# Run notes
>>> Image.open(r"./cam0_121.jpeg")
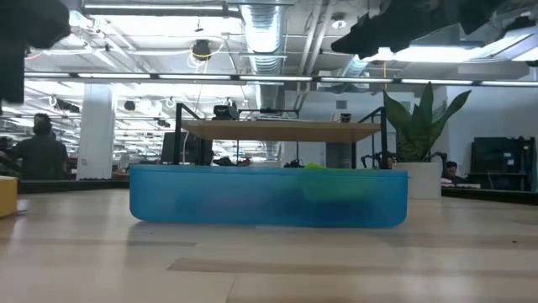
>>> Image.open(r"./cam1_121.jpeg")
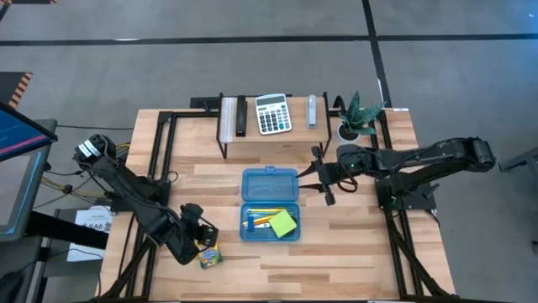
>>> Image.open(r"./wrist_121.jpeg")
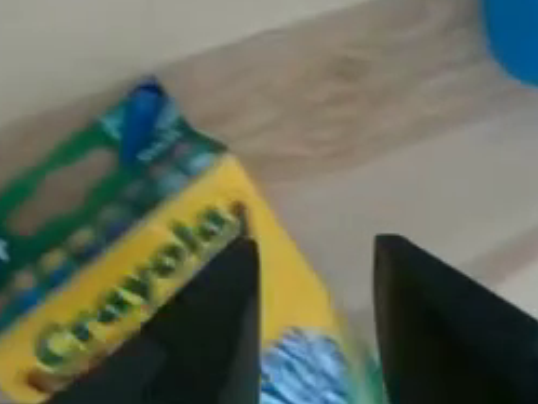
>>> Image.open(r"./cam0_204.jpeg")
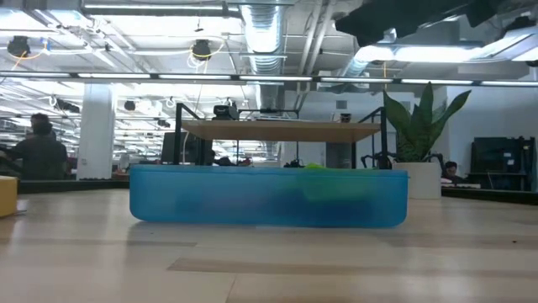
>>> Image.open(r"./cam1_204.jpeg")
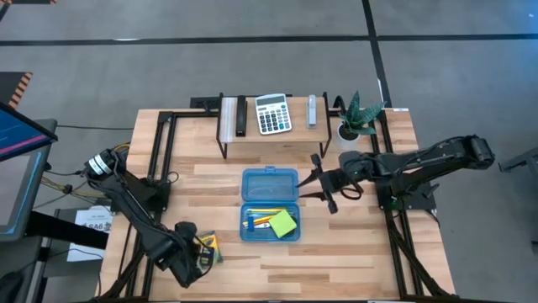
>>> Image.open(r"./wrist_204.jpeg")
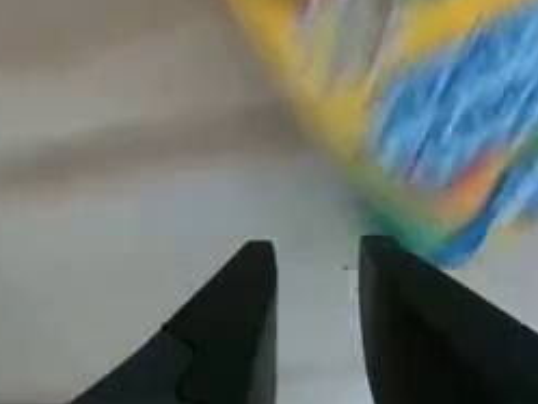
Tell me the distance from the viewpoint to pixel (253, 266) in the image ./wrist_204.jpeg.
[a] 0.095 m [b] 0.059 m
a
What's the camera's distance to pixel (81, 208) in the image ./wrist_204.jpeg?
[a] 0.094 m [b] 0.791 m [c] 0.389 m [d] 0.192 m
d
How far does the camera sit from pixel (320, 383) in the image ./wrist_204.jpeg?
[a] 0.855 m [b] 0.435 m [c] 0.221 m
c
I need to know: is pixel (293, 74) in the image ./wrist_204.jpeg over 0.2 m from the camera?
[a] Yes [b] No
b
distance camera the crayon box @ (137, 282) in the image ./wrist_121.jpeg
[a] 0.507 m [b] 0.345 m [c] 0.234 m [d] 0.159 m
d
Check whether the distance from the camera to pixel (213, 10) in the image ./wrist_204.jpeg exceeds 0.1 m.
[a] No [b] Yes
b
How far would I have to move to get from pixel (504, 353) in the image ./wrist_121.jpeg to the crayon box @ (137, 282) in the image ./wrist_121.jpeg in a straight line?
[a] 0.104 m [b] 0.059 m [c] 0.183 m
a
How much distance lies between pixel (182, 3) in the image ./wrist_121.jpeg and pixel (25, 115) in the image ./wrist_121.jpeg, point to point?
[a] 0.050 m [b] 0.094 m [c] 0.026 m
a
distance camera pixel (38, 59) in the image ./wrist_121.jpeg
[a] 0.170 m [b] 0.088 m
a
